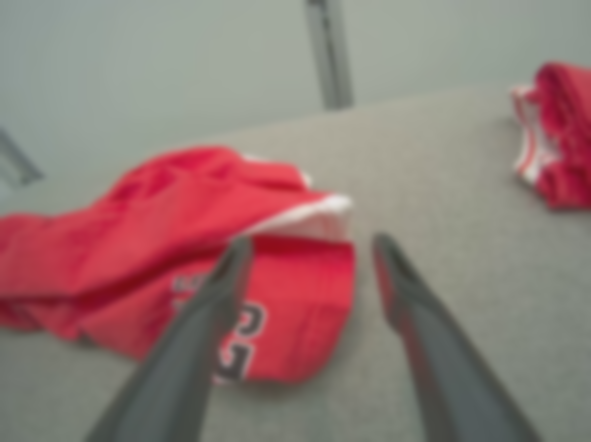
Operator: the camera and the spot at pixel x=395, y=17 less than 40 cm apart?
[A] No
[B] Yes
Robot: A
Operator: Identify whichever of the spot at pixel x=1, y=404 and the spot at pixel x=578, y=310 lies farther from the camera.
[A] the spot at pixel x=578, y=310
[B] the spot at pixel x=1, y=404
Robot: B
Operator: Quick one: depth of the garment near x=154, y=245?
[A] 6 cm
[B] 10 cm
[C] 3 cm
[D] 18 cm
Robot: D
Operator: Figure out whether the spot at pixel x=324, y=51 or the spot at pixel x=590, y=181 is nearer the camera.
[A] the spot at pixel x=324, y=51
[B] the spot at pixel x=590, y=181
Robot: B
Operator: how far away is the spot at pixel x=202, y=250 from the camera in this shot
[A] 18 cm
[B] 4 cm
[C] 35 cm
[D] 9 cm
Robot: A
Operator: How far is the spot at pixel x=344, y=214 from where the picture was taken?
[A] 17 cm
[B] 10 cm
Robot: A
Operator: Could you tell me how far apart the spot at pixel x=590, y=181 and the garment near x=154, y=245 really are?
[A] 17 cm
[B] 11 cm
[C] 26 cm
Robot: C
